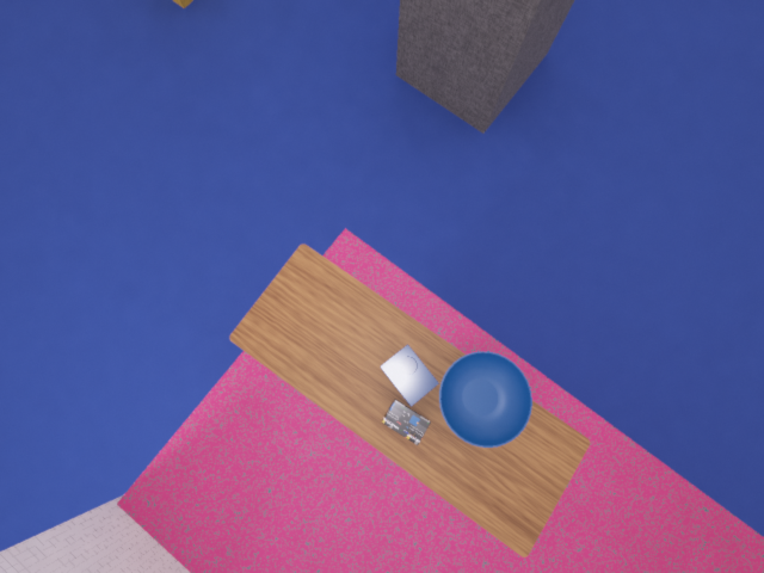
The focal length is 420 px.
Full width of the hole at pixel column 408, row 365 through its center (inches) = 1.3
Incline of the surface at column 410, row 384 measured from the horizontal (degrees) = 0
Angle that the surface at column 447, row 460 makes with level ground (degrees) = 0
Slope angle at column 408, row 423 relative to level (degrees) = 0
